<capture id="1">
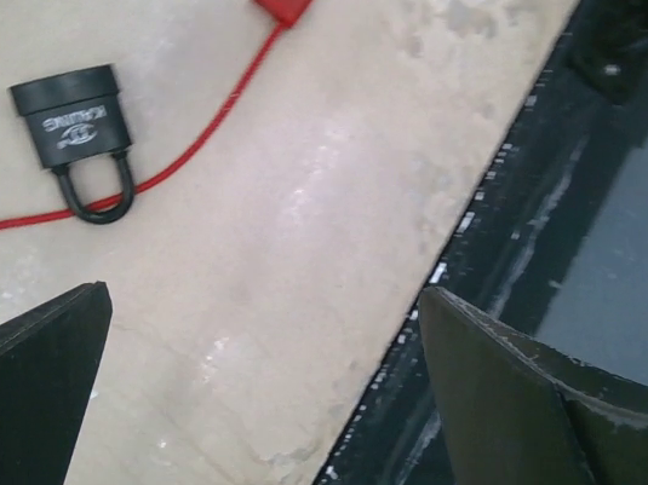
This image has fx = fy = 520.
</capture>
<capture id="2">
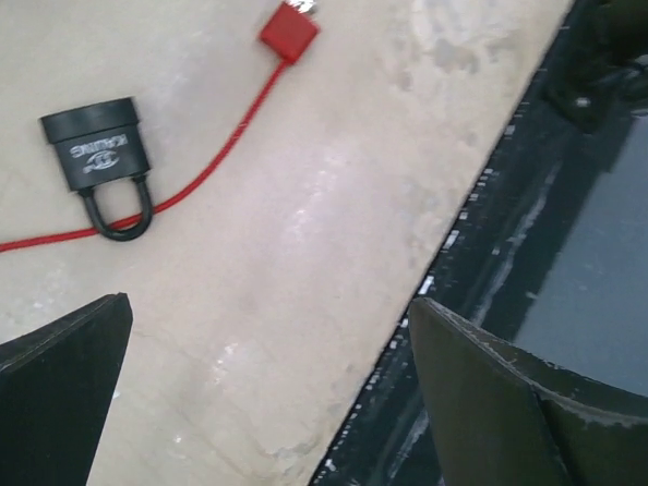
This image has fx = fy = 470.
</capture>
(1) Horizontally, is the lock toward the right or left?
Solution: Left
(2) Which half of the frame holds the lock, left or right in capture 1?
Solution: Left
